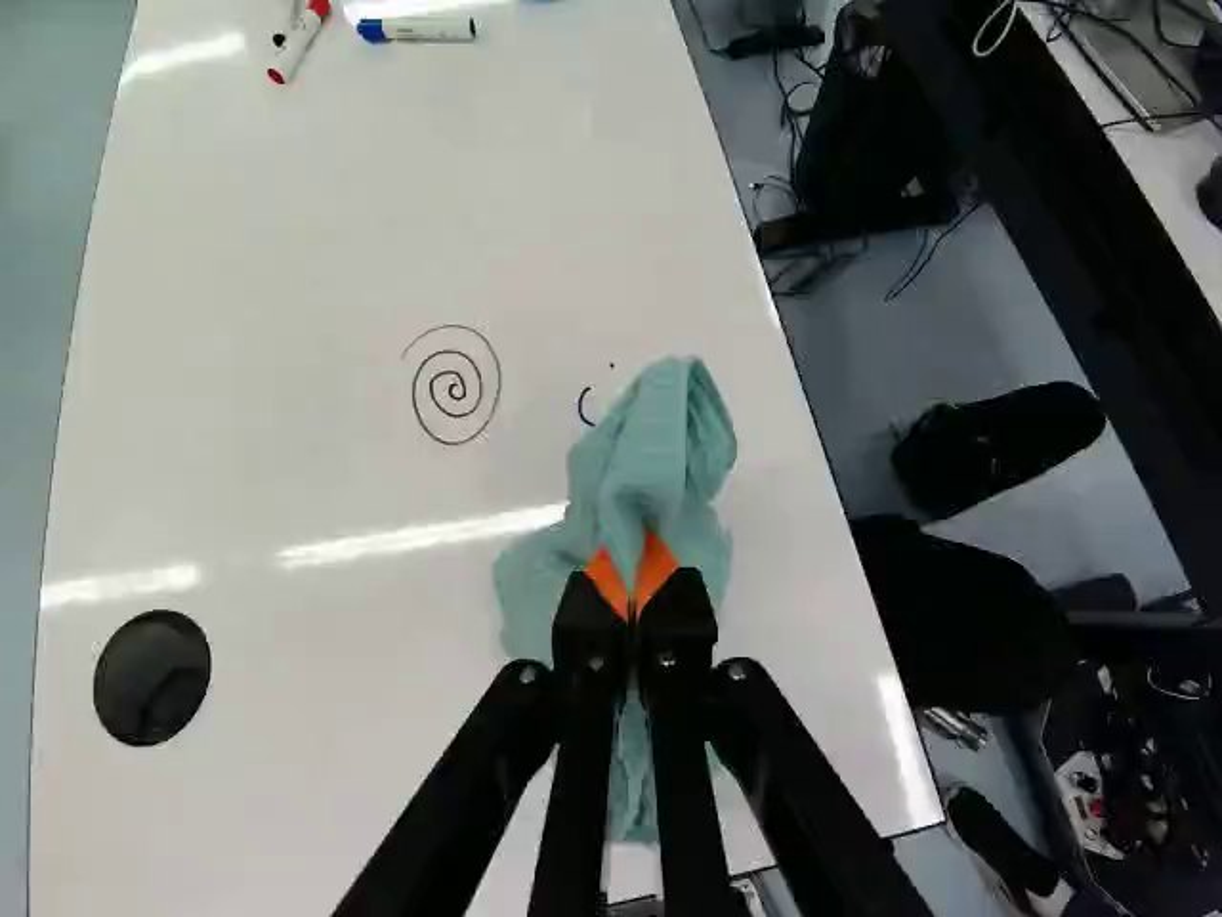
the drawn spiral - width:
3 inches
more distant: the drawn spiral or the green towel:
the drawn spiral
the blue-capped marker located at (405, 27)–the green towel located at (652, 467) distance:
23 inches
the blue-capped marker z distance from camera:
18 inches
